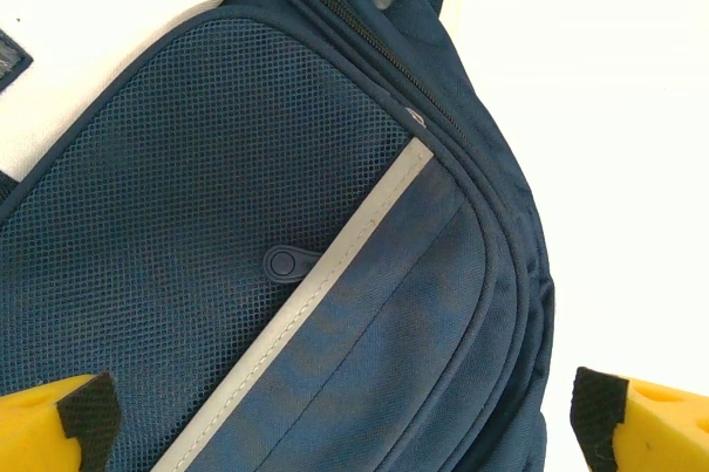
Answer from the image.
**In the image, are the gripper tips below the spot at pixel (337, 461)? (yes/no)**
No.

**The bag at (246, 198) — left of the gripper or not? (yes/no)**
Yes.

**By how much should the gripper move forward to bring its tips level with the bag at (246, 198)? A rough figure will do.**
0.08 m forward.

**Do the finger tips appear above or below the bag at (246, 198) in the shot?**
Below.

